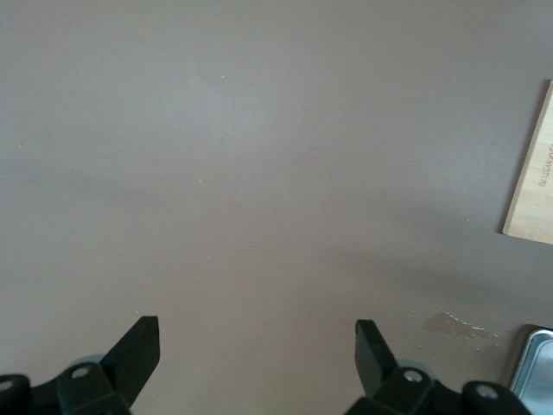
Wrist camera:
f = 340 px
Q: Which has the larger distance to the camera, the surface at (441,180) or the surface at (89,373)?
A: surface at (441,180)
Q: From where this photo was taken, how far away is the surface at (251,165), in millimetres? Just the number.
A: 568
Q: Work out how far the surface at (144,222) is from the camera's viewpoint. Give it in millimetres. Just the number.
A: 606
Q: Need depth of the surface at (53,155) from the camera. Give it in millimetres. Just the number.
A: 605
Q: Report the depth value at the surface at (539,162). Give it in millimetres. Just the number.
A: 508
